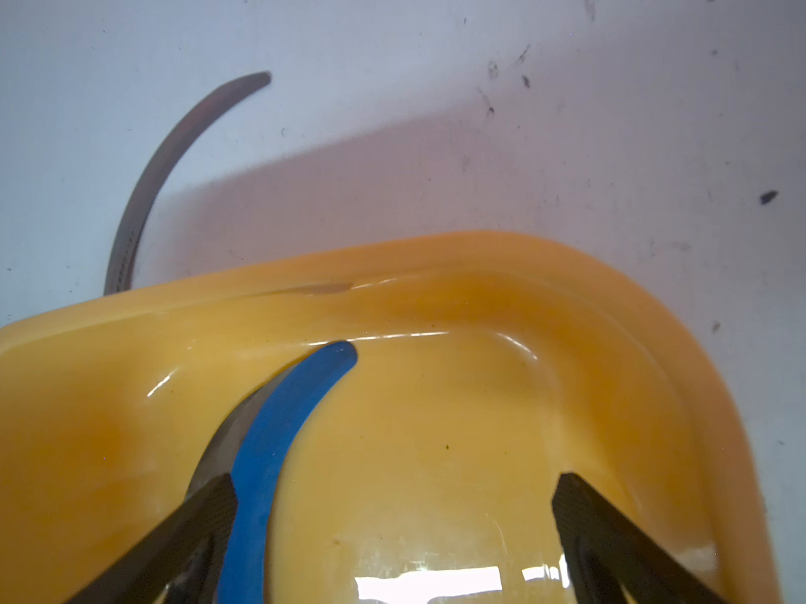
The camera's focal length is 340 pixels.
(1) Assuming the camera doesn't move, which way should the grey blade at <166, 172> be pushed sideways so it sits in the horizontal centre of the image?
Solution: right
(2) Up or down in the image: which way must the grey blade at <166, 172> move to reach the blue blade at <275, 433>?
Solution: down
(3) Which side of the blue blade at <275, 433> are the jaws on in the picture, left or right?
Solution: right
